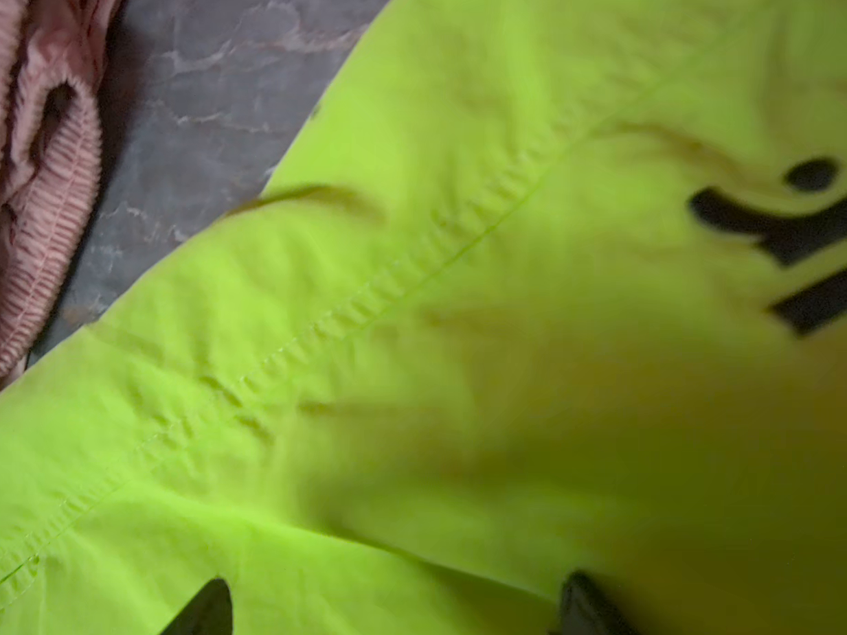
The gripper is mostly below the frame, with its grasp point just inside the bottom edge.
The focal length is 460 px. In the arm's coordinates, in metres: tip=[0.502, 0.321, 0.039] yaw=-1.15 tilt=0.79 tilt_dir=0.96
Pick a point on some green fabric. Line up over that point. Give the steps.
Green fabric: pixel (458, 379)
Where the gripper would land: (422, 583)
Error right in the image ~ 0.011 m
Error up in the image ~ 0.045 m
Image right, in the arm's axes = (cos(yaw), sin(yaw)) = (cos(-1.15), sin(-1.15)) = (0.408, -0.913)
Image up, in the arm's axes = (-sin(yaw), cos(yaw)) = (0.913, 0.408)
Move = error right * image right + error up * image up = 0.011 * (0.408, -0.913) + 0.045 * (0.913, 0.408) = (0.046, 0.008) m
Goal = tip + move = (0.502, 0.321) + (0.046, 0.008) = (0.548, 0.329) m
Distance to move = sqrt(0.046**2 + 0.008**2) = 0.047 m
Lined up before moving (within 0.02 m)? 0.047 >= 0.02, so no
